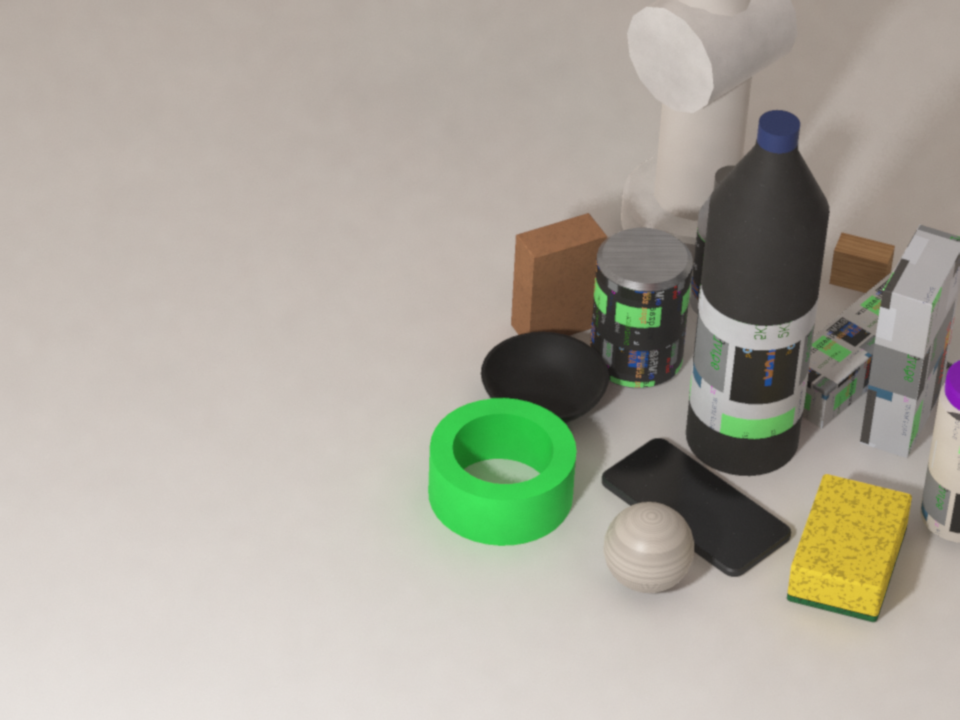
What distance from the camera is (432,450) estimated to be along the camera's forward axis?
2613 millimetres

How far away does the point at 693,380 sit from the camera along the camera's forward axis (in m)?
2.655

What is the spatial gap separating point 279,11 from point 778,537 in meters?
0.759

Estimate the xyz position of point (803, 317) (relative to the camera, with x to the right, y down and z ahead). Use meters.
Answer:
(0.239, -0.031, 2.579)

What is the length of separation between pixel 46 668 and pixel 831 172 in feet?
2.765

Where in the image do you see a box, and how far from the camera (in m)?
(912,341), 2.616 m

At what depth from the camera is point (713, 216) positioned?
2.538 metres

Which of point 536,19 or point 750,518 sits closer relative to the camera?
point 750,518

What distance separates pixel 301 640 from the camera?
2532mm

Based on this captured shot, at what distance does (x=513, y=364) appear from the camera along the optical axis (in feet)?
8.990

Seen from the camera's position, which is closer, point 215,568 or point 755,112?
point 215,568

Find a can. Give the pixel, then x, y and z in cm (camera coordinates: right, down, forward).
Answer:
[641,306], at (12.4, -4.1, 267.8)

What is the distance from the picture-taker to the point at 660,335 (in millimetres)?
2702

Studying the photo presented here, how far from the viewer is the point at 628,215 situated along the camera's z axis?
2855mm

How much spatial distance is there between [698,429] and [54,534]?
1.623 feet

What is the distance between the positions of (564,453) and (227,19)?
25.77 inches

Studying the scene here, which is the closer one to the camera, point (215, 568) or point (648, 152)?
point (215, 568)

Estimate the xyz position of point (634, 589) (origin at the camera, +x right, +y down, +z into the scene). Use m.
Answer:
(0.113, 0.168, 2.558)

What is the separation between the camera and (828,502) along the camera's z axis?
2.603 metres
